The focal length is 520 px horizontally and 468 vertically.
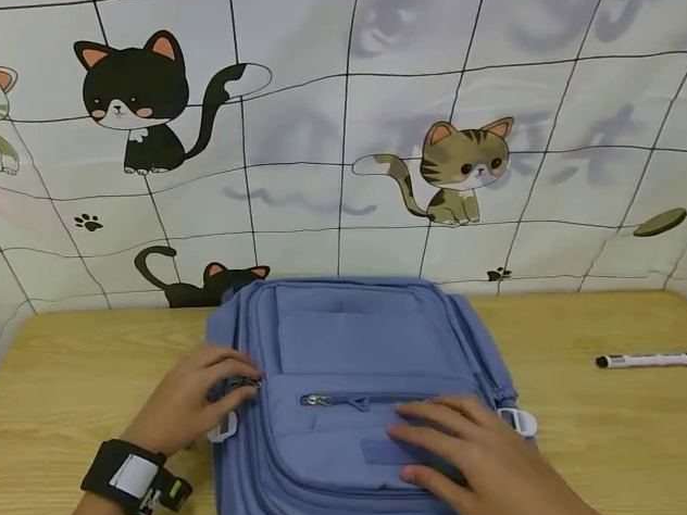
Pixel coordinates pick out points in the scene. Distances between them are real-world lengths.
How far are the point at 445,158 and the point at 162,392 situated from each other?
433 mm

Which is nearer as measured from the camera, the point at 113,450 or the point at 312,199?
the point at 113,450

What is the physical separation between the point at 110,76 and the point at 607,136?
0.557 metres

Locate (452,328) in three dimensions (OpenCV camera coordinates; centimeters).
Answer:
(13.3, 9.9, 67.8)

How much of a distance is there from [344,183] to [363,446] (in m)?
0.337

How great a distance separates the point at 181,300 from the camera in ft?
2.535

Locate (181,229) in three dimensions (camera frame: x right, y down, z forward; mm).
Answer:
(-218, -41, 672)

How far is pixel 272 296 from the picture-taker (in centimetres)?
66.0

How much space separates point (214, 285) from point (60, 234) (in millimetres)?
238

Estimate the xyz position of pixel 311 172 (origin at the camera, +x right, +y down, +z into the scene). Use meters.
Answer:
(-0.040, -0.116, 0.636)

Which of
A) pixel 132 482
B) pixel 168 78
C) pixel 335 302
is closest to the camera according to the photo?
pixel 132 482

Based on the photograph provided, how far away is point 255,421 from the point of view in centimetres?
53.9

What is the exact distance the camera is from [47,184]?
21.24 inches

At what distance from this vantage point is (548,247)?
77.6 cm

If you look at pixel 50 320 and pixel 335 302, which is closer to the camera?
pixel 335 302

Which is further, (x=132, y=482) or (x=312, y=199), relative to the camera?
(x=312, y=199)

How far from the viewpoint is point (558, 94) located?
601mm

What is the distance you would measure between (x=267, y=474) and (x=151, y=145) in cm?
38.7

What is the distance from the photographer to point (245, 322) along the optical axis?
66.1cm

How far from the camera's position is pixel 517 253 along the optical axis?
2.554ft

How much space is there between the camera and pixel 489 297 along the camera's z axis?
0.829 metres

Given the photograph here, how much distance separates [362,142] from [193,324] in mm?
404

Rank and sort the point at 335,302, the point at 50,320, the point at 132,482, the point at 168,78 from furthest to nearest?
the point at 50,320 > the point at 335,302 > the point at 168,78 > the point at 132,482
